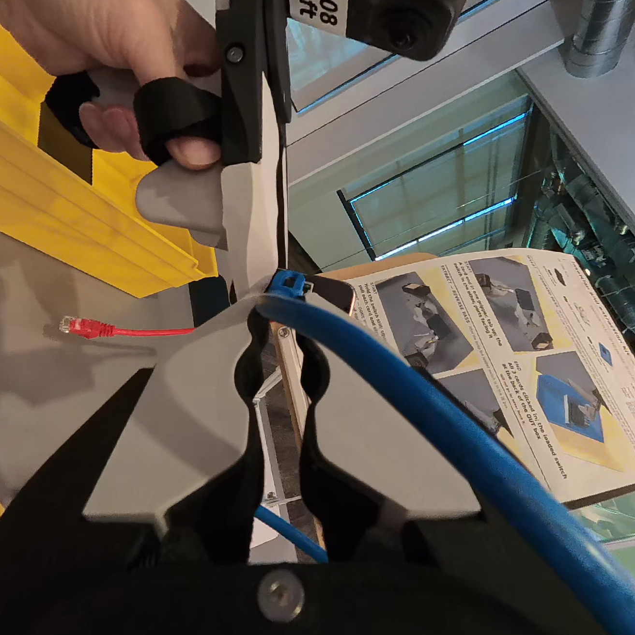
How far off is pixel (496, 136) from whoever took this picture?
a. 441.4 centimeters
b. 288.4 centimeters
a
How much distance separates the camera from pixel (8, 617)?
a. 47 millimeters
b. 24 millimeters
a
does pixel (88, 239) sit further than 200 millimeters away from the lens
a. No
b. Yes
b
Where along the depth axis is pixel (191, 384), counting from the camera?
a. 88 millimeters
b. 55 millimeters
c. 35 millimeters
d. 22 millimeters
a
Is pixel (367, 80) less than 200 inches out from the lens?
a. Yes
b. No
a
